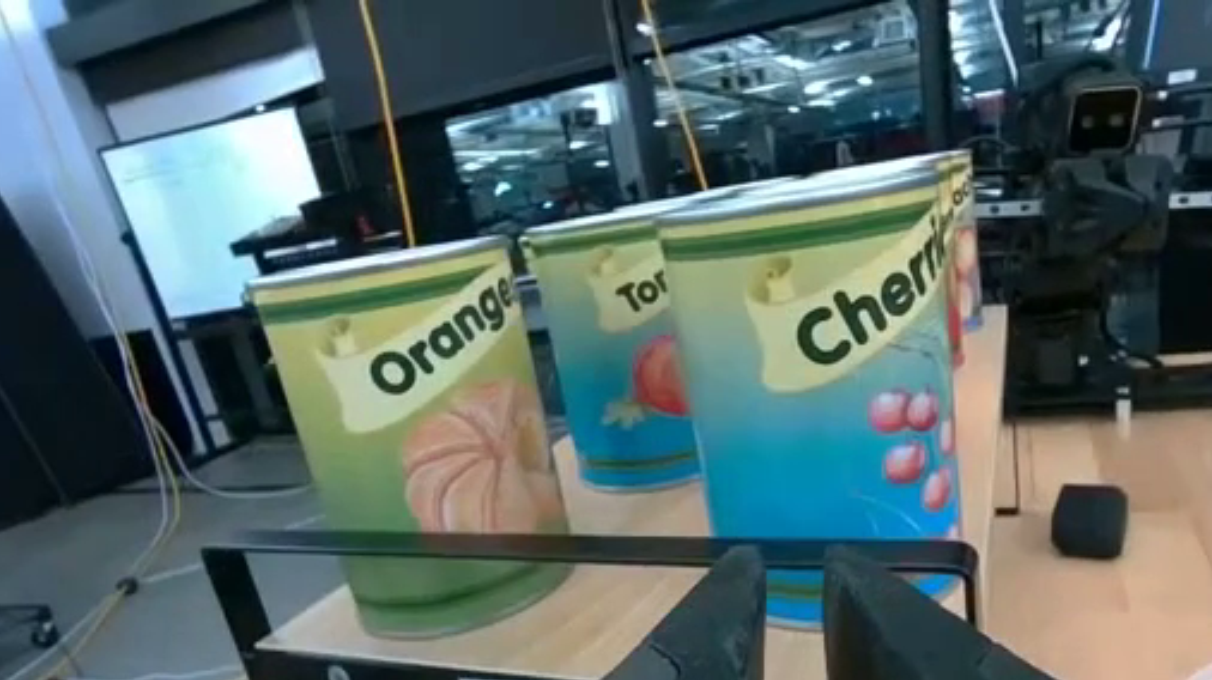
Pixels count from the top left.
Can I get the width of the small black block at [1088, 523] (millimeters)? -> 43 mm
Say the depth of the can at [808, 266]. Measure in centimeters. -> 15.6 cm
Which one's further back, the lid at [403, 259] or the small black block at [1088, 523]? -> the small black block
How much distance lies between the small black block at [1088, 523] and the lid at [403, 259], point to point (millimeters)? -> 429 mm
